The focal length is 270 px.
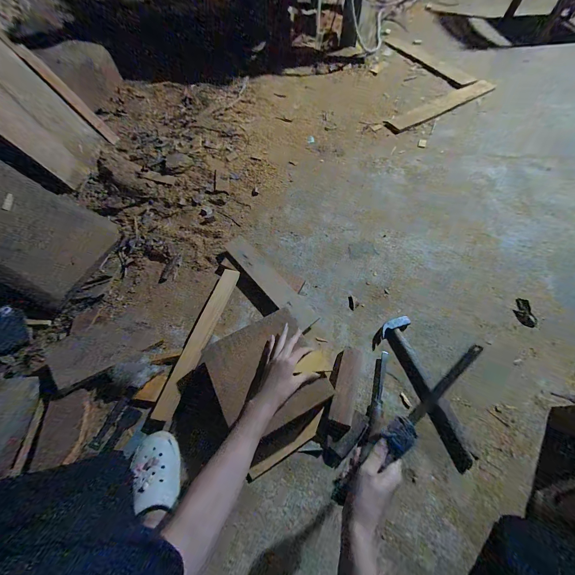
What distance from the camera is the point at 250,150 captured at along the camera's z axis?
1.121m

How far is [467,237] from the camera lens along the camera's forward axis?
871 mm

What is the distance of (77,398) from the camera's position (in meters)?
0.611

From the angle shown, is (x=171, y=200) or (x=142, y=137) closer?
(x=171, y=200)

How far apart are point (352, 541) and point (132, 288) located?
793 mm

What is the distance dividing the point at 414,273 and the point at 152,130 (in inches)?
50.93

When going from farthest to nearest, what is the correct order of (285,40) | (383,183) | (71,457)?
(285,40) > (383,183) > (71,457)

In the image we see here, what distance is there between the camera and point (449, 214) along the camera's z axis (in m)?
0.917

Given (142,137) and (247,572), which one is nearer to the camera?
(247,572)

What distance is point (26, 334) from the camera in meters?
0.704

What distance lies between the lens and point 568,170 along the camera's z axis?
1.038m

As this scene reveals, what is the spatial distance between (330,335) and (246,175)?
0.716m

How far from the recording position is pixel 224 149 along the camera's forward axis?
1.107 meters

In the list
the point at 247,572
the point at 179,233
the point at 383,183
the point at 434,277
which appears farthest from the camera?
the point at 383,183

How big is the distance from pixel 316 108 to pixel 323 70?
406 millimetres

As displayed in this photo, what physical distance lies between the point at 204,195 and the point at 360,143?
691mm

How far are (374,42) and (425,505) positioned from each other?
2184 mm

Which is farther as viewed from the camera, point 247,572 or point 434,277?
point 434,277

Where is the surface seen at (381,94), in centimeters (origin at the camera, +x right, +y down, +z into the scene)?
(47.8, -97.8, 135.2)

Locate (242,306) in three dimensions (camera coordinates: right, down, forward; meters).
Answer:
(-0.131, 0.054, 0.770)

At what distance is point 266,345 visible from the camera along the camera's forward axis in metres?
0.596

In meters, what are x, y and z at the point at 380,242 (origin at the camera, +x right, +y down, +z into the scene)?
(0.304, -0.148, 0.876)

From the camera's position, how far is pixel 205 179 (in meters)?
1.033
